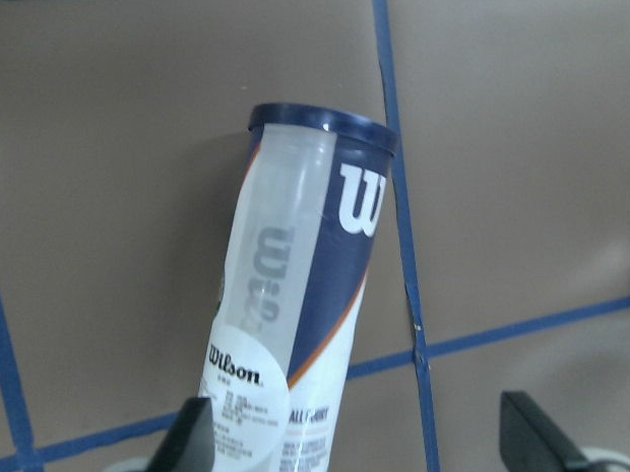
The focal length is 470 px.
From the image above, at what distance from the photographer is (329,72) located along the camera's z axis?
0.941 ft

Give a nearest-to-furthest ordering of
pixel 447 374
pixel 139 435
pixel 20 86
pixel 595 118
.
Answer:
1. pixel 20 86
2. pixel 139 435
3. pixel 447 374
4. pixel 595 118

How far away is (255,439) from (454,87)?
24.7 centimetres

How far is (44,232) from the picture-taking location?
0.246m

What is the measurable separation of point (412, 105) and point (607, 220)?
0.190 metres

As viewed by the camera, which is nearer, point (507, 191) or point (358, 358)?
point (358, 358)

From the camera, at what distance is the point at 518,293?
0.345 meters

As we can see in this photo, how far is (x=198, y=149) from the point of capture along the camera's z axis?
0.267 meters

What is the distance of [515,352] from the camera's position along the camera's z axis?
1.142 ft

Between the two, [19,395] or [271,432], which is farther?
[19,395]

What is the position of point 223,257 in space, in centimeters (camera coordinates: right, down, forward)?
(-5.4, 1.2, 27.6)

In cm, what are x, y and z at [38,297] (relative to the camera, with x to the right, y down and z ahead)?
(-14.5, 3.3, 24.8)

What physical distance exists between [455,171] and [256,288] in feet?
0.568

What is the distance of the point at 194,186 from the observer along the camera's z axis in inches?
10.54

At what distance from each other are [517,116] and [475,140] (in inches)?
1.57

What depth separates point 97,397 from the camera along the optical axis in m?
0.261

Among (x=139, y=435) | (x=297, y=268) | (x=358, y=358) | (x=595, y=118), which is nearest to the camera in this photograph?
(x=297, y=268)

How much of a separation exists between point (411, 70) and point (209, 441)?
0.251 meters

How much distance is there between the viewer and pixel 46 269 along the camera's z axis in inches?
9.75

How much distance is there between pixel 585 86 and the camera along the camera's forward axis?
34.9cm

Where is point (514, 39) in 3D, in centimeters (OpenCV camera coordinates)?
(13.9, -13.7, 32.7)

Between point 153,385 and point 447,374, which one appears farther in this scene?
point 447,374

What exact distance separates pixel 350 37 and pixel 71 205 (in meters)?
0.188
